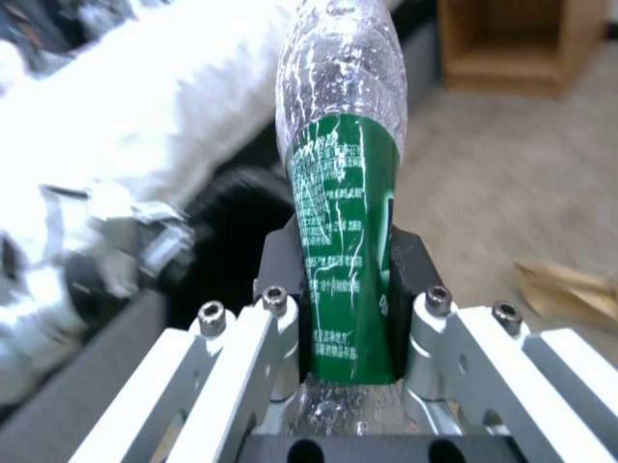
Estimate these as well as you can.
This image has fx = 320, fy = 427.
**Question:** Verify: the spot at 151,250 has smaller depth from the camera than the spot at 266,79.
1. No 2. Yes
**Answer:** 2

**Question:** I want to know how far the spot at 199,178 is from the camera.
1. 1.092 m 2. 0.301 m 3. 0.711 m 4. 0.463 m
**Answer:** 3

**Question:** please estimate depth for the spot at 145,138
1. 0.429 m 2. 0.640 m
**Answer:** 2

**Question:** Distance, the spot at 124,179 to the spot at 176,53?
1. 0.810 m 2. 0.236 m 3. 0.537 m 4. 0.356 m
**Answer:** 2

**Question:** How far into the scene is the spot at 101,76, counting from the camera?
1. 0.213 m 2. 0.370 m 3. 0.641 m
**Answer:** 3

